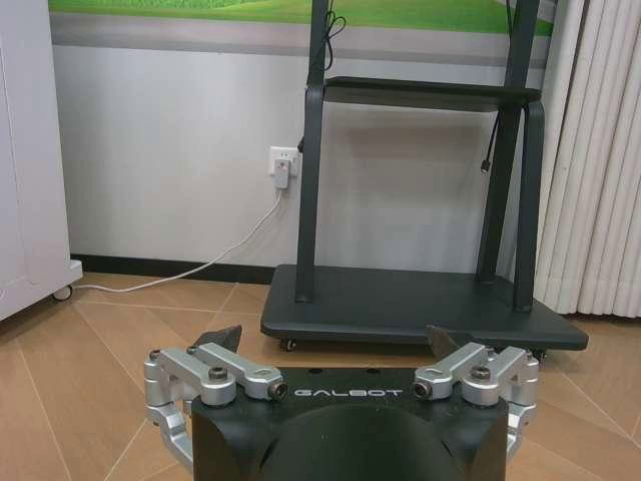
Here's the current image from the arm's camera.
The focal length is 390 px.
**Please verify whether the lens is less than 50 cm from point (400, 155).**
No.

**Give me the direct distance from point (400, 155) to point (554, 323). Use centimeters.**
60.0 cm.

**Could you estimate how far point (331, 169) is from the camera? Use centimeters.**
118.3 cm.

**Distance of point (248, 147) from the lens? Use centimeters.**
117.6 cm.

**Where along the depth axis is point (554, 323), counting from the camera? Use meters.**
0.878 m.

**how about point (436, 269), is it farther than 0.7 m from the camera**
Yes.

